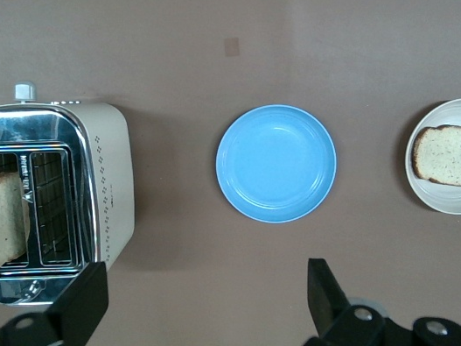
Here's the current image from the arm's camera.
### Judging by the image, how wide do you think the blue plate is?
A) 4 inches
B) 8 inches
B)

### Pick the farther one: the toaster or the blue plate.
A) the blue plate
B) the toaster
A)

